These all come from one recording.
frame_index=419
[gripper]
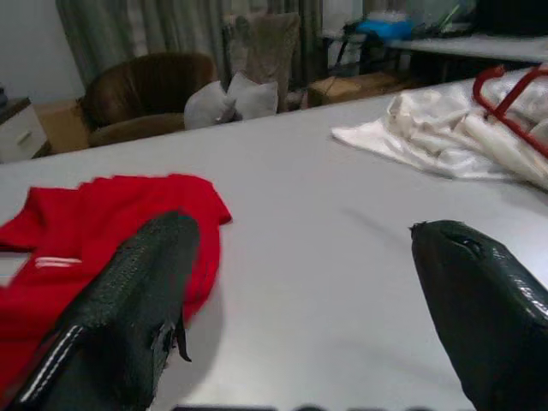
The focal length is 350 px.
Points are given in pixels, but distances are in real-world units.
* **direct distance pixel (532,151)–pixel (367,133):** 9.6 in
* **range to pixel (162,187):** 17.1 in
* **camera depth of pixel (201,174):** 20.9 in
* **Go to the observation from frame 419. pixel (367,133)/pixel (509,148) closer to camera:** pixel (509,148)
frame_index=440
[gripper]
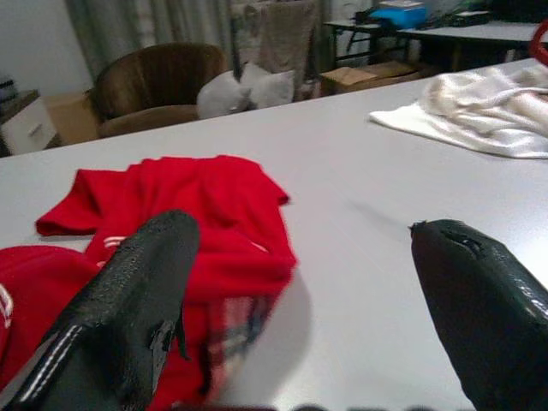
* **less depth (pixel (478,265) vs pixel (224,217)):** pixel (478,265)
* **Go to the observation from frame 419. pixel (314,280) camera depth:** 12.5 in
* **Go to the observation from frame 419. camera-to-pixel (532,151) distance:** 16.7 in
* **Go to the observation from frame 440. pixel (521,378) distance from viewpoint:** 2.4 in
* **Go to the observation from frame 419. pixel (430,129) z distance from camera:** 20.7 in
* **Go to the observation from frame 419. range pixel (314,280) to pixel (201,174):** 11.2 in
